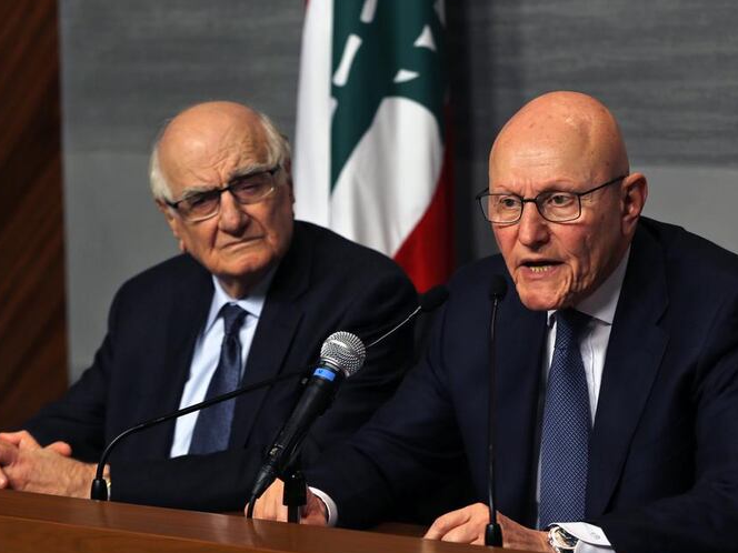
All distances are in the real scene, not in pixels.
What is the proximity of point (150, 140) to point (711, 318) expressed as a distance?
495cm

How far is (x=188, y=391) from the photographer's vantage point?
6.74 m

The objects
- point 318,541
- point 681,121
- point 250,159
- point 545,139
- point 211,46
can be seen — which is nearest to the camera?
point 318,541

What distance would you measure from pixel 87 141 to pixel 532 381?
16.3 feet

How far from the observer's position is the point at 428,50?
8150 millimetres

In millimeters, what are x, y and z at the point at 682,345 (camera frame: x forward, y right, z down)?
(5302, 602, 133)

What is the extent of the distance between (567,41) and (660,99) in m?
0.41

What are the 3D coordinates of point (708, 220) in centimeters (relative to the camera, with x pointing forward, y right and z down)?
(804, 99, -16)

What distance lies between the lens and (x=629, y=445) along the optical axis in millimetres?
5283

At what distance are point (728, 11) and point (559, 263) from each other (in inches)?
107

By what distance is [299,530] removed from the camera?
3.96 m

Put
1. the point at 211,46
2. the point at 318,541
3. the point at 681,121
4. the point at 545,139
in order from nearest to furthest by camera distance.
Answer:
the point at 318,541, the point at 545,139, the point at 681,121, the point at 211,46

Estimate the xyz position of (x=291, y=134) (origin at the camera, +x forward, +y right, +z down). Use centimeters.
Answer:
(951, -27, -49)

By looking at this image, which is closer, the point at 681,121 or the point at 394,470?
the point at 394,470

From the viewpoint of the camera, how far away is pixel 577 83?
8367 millimetres

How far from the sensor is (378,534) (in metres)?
3.92

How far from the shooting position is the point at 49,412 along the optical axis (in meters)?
7.15

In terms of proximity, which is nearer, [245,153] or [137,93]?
[245,153]

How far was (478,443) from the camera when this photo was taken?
5.64m

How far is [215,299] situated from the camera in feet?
22.5

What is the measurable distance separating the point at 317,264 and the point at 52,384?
12.3 ft

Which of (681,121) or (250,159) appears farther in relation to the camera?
(681,121)

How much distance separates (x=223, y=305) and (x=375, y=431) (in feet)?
3.28
